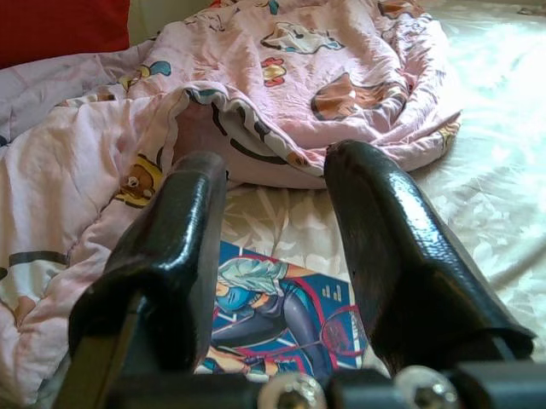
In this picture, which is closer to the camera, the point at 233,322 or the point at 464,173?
the point at 233,322

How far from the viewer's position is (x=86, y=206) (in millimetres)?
353

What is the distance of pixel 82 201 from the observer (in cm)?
35.4

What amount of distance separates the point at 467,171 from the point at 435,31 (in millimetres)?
470

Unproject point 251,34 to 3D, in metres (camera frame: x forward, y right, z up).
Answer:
(0.803, -0.047, 0.398)

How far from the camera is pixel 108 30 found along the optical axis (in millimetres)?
726

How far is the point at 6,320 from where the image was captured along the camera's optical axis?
300 mm

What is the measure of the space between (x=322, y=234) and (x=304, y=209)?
0.04 m

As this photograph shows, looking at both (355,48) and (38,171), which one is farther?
(355,48)

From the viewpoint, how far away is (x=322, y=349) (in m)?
0.28

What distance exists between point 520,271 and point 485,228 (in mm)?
62

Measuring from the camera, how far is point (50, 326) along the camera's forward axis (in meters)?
0.30

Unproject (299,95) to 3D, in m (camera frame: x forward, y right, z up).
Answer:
(0.615, 0.051, 0.192)

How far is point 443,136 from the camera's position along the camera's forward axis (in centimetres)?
48.6

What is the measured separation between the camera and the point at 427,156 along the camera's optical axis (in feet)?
1.54

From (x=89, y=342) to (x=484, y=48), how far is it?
1.03m

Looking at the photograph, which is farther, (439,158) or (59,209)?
(439,158)

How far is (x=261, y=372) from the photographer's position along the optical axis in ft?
0.89

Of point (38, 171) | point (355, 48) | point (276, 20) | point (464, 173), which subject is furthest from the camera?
point (276, 20)

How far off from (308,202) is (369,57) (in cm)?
45.4

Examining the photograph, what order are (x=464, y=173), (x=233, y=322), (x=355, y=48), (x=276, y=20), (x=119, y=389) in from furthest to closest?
(x=276, y=20), (x=355, y=48), (x=464, y=173), (x=233, y=322), (x=119, y=389)

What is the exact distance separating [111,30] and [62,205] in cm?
55.5

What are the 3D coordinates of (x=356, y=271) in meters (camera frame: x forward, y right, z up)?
(0.084, 0.021, -0.017)
